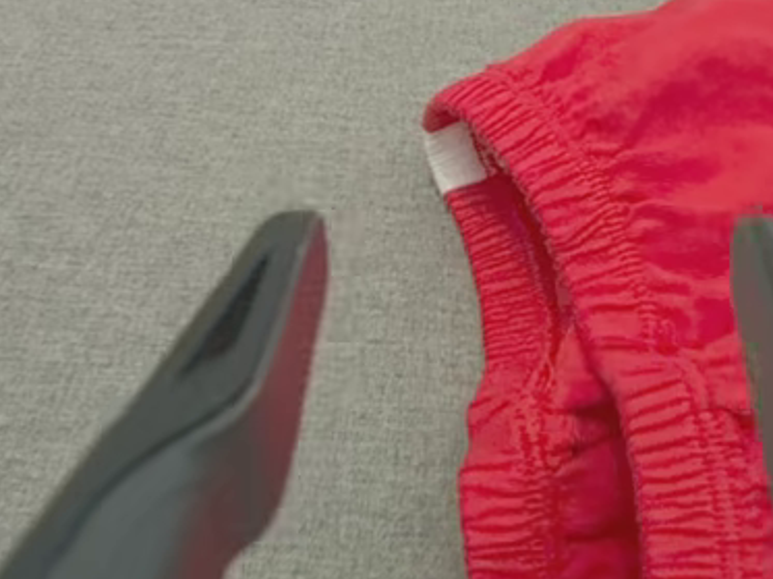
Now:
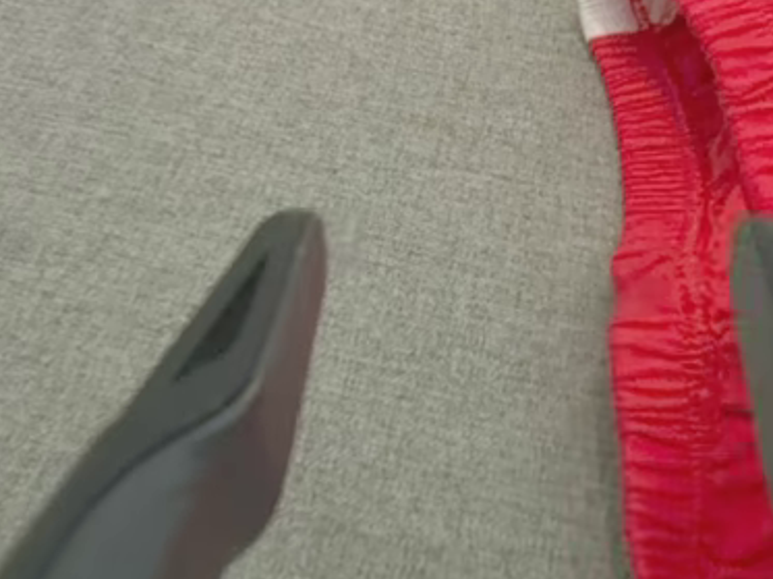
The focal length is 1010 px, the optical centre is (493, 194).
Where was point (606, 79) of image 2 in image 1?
[461, 229]
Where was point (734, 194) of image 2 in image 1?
[570, 333]
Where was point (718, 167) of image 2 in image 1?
[561, 304]
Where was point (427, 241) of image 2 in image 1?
[308, 415]
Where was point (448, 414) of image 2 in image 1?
out of view
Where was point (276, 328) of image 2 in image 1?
on the gripper
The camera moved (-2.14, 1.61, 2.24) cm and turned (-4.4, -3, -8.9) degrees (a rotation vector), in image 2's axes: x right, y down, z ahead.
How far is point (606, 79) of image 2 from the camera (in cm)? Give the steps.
Same point in image 1: (461, 229)
Lens distortion: small
Corrected for the turn = (461, 229) rotated by (4.4, 3, 8.9) degrees = (515, 150)
Shift in x = 515 − 606 = -91 px
Pixels from centre = 515 − 493 = 22 px
Depth = (focal length × move right − pixels from centre × move ahead) / shift = (1010 × (-2.14) − 22 × 2.24) / (-91) = (-2161.4 − 49.28) / (-91) = -2210.68 / (-91) = 24.3 cm
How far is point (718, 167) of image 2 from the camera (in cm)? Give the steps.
Same point in image 1: (561, 304)
Lens distortion: small
Corrected for the turn = (561, 304) rotated by (4.4, 3, 8.9) degrees = (602, 240)
Shift in x = 602 − 718 = -116 px
Pixels from centre = 602 − 493 = 109 px
Depth = (focal length × move right − pixels from centre × move ahead) / shift = (1010 × (-2.14) − 109 × 2.24) / (-116) = (-2161.4 − 244.16) / (-116) = -2405.56 / (-116) = 20.7 cm
